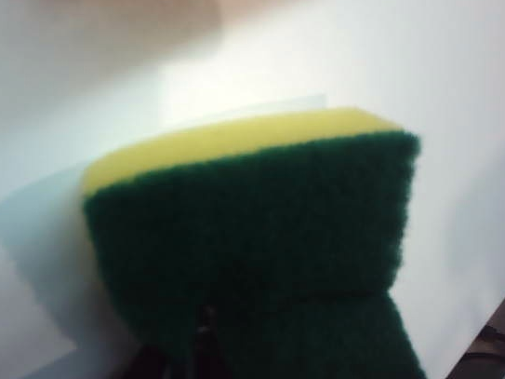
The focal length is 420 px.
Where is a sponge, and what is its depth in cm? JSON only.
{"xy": [268, 220], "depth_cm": 8.1}
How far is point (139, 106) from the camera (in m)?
0.101
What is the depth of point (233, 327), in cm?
8.1
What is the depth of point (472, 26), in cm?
16.2
